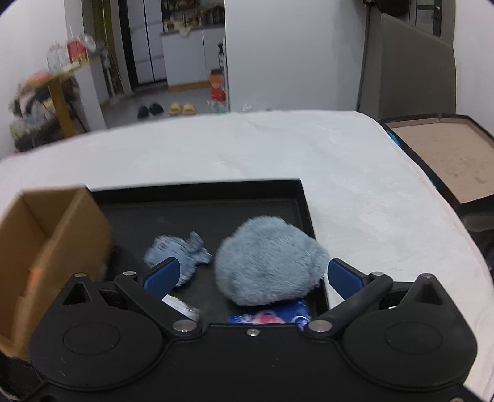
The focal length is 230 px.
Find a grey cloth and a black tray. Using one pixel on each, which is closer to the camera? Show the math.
Grey cloth: at (270, 261), depth ≈ 16.9 cm
Black tray: at (139, 214), depth ≈ 30.6 cm
Compare the depths: 16.9 < 30.6
Answer: grey cloth
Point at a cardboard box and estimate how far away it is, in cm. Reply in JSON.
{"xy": [55, 218], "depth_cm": 22.7}
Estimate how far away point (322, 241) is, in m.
0.27
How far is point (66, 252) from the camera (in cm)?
15.9
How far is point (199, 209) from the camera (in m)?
0.31
